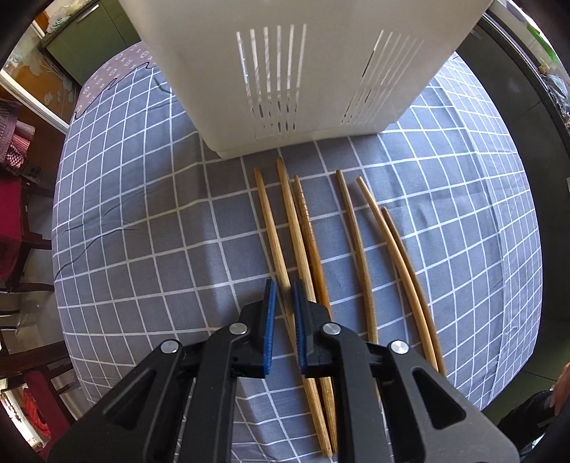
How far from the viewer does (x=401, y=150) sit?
0.146 metres

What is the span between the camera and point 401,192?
0.464ft

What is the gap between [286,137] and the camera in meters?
0.130

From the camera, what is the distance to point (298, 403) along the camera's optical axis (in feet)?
0.398

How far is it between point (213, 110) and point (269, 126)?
3.6cm

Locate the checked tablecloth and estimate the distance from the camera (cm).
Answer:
(143,228), 13.6 cm

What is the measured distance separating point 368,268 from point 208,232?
0.345 ft

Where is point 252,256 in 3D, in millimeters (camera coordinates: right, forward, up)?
(-19, 135, -14)

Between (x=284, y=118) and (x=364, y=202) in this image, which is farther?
(x=364, y=202)

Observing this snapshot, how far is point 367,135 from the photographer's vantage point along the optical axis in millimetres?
147

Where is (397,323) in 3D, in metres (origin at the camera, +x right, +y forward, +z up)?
(0.080, 0.129, -0.064)

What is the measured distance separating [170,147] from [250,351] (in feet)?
0.499

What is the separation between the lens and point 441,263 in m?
0.135

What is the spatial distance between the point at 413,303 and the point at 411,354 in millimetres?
83

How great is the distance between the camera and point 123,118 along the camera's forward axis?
15.0cm

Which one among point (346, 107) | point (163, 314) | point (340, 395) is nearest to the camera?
point (340, 395)

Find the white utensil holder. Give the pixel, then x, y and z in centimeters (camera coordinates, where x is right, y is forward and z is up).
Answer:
(303, 78), at (0.9, 7.8, 6.7)

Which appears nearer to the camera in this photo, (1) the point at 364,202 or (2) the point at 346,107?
(2) the point at 346,107

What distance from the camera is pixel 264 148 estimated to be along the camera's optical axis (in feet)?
0.455
